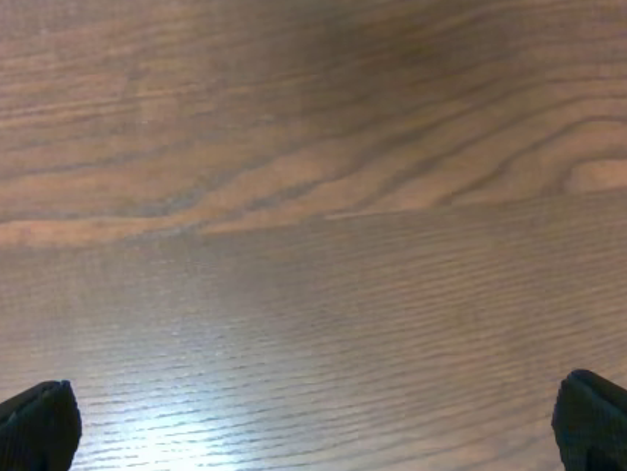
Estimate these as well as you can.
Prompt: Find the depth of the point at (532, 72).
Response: From where the picture was taken, the point at (532, 72) is about 29.2 cm away.

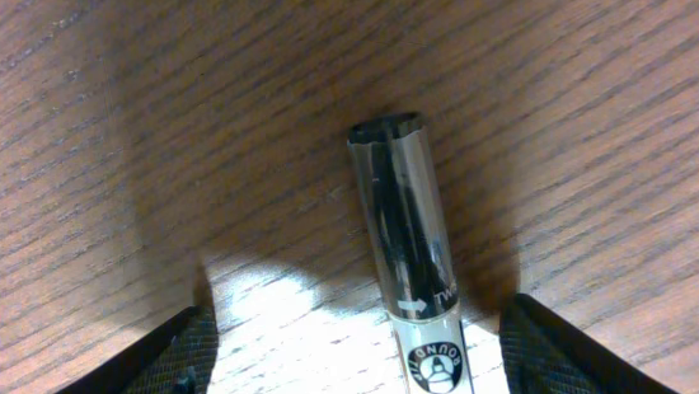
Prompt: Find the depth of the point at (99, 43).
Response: From where the picture was taken, the point at (99, 43) is about 7.6 cm away.

